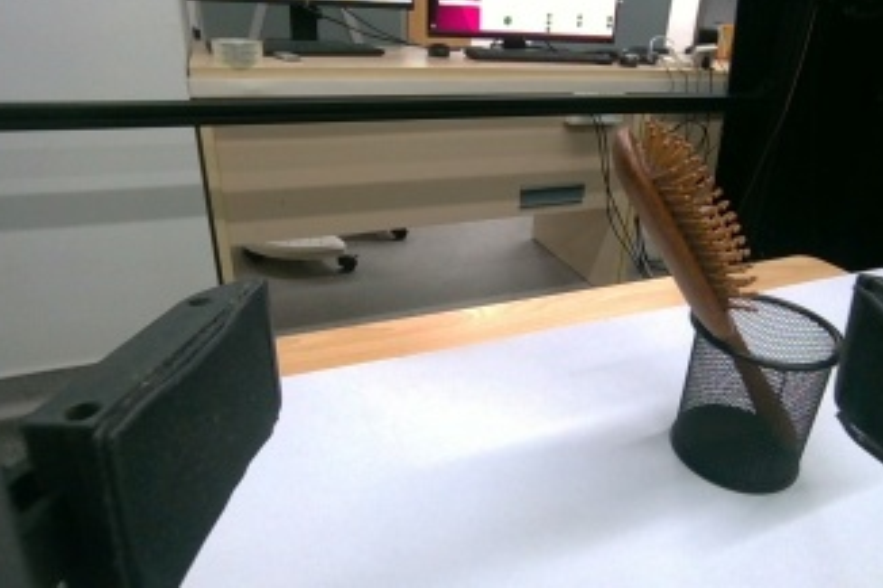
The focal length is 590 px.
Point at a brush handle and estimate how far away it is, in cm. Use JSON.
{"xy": [705, 304], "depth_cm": 32.1}
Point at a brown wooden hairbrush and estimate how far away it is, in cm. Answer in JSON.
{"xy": [689, 223], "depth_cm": 30.4}
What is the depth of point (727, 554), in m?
0.32
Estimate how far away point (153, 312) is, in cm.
137.2
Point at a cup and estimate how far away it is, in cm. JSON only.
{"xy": [757, 380], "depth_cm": 33.1}
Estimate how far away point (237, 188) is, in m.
1.37
